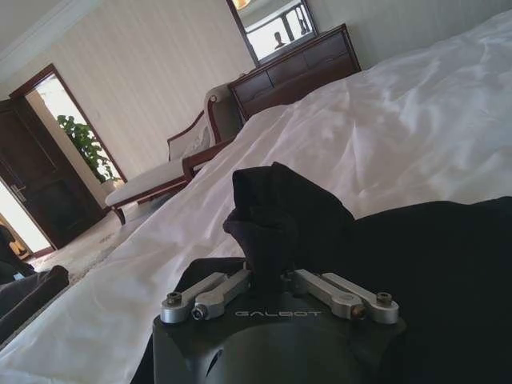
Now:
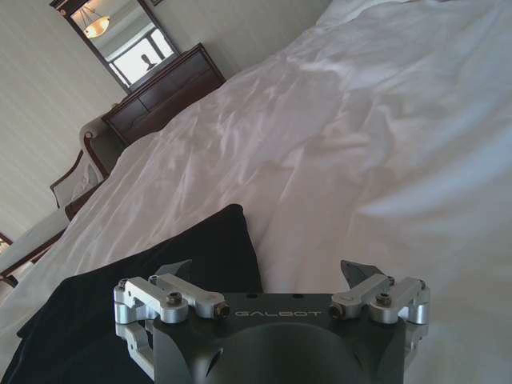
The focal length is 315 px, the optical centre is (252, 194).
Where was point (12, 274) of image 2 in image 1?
[121, 207]
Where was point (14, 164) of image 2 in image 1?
[144, 114]
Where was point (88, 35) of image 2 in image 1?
[234, 4]
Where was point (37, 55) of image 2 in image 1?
[186, 18]
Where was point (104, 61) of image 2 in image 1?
[243, 31]
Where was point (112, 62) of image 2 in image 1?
[248, 34]
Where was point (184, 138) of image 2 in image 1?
[339, 110]
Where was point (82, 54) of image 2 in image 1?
[225, 21]
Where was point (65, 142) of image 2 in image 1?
[189, 102]
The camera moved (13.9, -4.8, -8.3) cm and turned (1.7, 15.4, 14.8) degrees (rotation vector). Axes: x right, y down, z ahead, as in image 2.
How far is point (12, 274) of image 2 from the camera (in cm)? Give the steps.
Match in image 1: (121, 207)
Lens distortion: small
With the camera's turn undone = (121, 207) rotated by (-1.7, -15.4, -14.8) degrees = (17, 270)
Shift in x = 17 − 12 = 5 px, too small to triangulate
Estimated depth ≈ 324.2 cm
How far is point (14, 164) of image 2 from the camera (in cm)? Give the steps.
Match in image 1: (144, 114)
Lens distortion: small
With the camera's turn undone = (144, 114) rotated by (-1.7, -15.4, -14.8) degrees = (19, 159)
Shift in x = 19 − 14 = 5 px, too small to triangulate
Estimated depth ≈ 343.7 cm
